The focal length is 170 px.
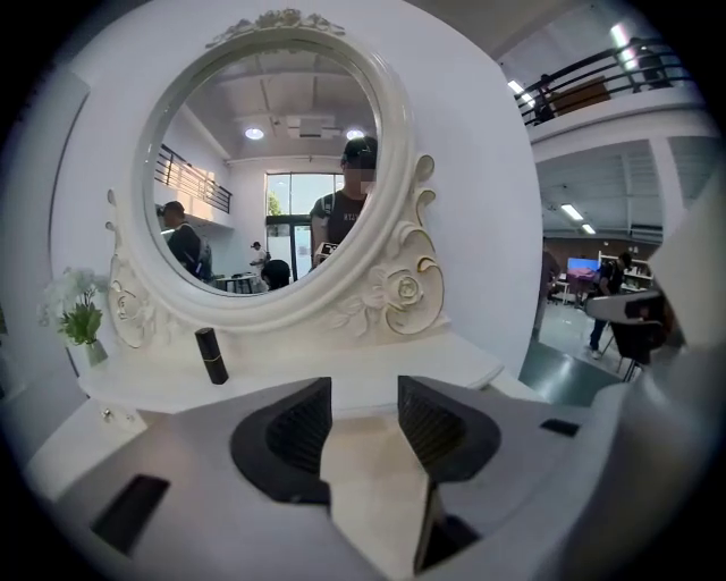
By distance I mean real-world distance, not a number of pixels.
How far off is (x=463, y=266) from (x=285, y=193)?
211.61 inches

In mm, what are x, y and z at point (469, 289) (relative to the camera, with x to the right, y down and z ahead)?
(253, -3, 384)

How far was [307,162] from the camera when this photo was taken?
14.038 feet

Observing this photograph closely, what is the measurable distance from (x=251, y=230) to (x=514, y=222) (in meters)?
5.377

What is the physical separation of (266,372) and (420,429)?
0.222 m

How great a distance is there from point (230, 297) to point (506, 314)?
2.264 ft

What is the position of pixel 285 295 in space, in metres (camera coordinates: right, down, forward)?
(-0.112, 0.006, 0.222)

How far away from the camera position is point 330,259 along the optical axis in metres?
0.230

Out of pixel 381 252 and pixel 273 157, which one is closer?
pixel 381 252

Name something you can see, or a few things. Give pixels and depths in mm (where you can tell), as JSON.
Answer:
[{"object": "small dark lipstick tube", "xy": [212, 355], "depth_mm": 160}, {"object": "ornate oval mirror", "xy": [272, 170]}]

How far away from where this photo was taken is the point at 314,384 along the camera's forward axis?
95 millimetres

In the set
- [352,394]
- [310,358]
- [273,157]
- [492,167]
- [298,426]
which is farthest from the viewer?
[273,157]

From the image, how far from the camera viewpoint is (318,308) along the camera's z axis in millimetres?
237

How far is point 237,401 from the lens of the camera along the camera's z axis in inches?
2.48

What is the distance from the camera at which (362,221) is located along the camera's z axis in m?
0.230

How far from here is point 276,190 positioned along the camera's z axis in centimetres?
414.6

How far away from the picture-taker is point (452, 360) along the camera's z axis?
23.7cm

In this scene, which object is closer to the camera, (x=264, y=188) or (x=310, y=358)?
(x=310, y=358)
